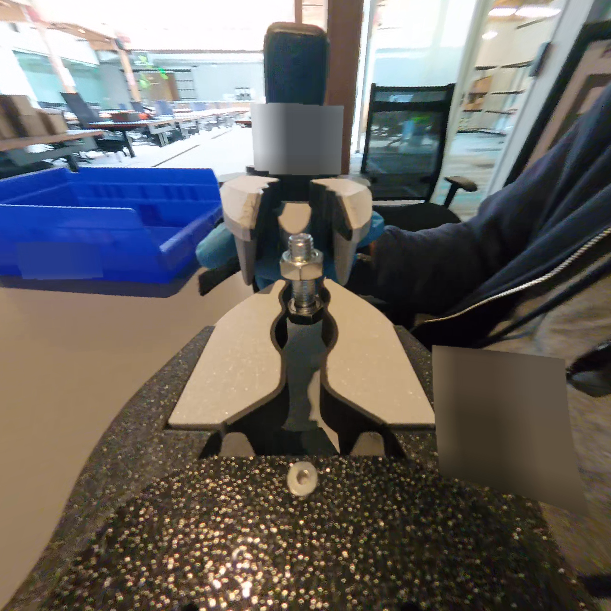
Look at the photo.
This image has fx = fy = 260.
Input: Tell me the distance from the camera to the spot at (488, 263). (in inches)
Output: 11.9 inches
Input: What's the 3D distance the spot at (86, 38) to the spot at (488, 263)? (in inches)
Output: 302.6 inches
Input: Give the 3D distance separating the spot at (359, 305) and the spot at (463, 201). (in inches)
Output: 146.2 inches
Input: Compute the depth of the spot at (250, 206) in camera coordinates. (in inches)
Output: 4.2 inches
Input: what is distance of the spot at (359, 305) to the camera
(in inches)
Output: 4.1 inches
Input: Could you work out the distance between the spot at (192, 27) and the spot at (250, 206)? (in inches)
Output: 286.1 inches
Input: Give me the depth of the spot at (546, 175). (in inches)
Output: 10.2 inches
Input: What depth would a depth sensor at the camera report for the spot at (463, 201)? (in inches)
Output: 120.6 inches
